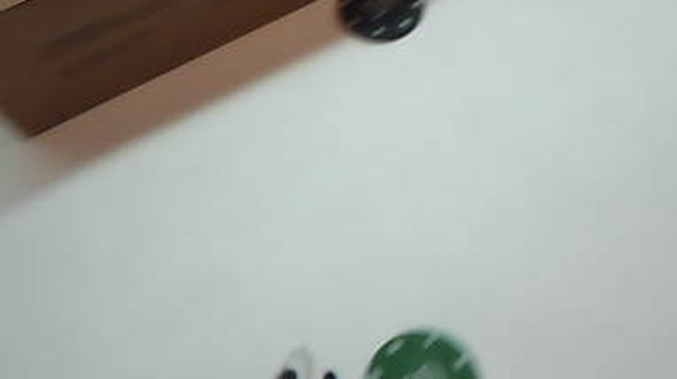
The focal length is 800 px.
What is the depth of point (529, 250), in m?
0.287
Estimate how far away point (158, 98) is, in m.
0.343
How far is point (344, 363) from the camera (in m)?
0.273
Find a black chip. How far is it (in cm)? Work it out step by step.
Pixel: (381, 2)
Edges: (341, 5), (422, 5)
Apparent size = 422 − 341 = 81 px
Real size ≈ 3.6 cm
Distance = focal length × real size / apparent size = 800 × 3.6 / 81 = 35.6 cm
